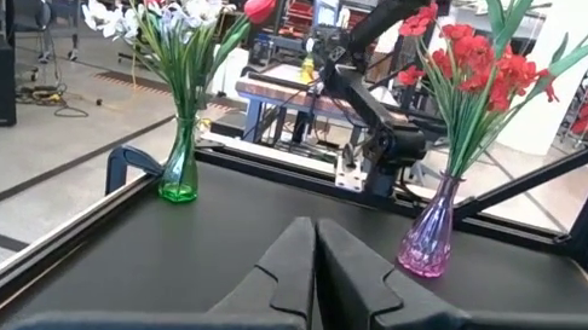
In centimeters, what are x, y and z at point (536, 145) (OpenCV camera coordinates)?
(312.7, -24.8, 513.8)

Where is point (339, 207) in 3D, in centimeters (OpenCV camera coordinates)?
(7.9, 7.5, 69.3)

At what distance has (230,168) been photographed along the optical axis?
29.55 inches

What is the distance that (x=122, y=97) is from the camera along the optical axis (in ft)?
13.581

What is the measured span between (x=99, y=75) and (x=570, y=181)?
5.734 m

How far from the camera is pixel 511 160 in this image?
4.675 metres

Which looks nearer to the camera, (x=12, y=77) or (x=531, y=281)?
(x=531, y=281)

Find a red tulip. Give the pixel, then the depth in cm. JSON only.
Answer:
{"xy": [260, 5], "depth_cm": 53.6}

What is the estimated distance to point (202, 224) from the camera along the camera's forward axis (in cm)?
54.7

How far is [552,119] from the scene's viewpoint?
196.65 inches

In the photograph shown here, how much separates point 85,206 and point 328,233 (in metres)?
2.318

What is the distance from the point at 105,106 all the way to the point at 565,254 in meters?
3.930

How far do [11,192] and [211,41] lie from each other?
2.124 meters

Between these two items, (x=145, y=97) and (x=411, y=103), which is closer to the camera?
(x=411, y=103)

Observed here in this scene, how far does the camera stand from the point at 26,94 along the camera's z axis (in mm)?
3532

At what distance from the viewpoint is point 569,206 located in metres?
3.748

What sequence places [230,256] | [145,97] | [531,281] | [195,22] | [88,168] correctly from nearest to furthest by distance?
[195,22], [230,256], [531,281], [88,168], [145,97]

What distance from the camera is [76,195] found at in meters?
2.185
